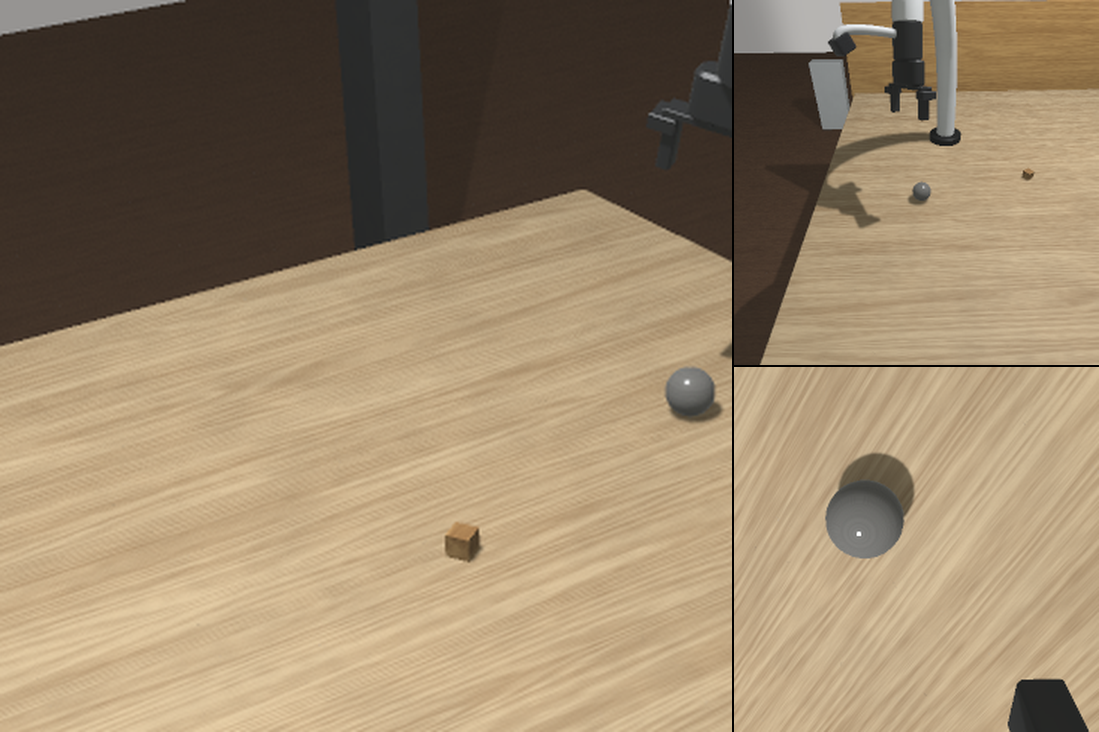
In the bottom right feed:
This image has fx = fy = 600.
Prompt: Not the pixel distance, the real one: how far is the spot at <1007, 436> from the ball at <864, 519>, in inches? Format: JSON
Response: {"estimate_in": 3.2}

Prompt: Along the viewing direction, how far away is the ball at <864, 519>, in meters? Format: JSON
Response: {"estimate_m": 0.282}

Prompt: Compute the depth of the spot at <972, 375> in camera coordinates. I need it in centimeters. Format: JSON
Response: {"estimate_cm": 29.1}

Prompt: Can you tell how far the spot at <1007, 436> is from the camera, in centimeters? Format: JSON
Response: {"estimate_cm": 30.2}

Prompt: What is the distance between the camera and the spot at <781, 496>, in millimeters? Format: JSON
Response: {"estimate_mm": 321}

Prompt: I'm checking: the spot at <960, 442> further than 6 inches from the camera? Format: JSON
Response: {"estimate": true}

